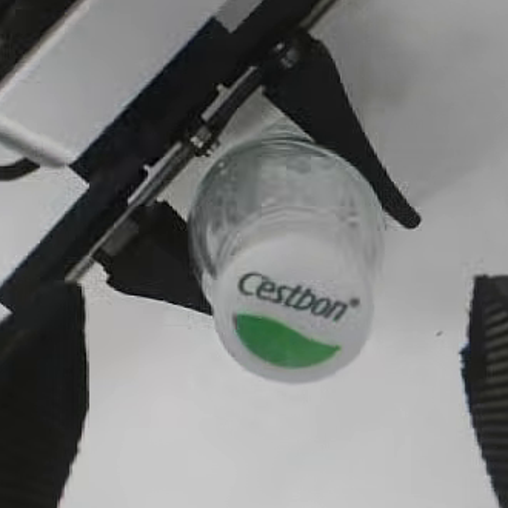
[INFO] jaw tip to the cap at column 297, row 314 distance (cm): 2
